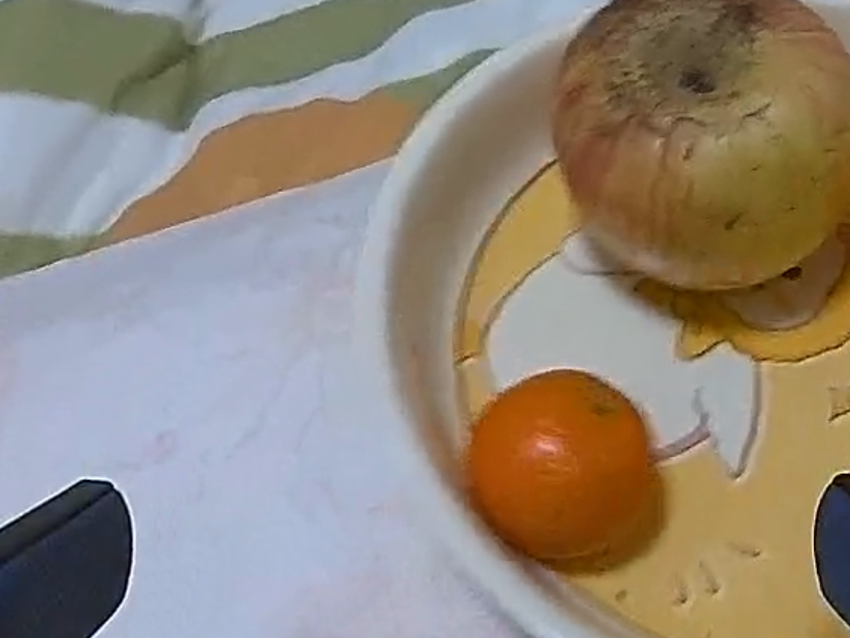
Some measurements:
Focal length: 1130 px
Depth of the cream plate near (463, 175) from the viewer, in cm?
26.7 centimeters

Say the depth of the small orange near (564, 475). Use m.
0.203 meters

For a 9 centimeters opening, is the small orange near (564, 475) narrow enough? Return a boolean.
true

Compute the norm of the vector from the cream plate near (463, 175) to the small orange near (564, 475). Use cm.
8.8 centimeters

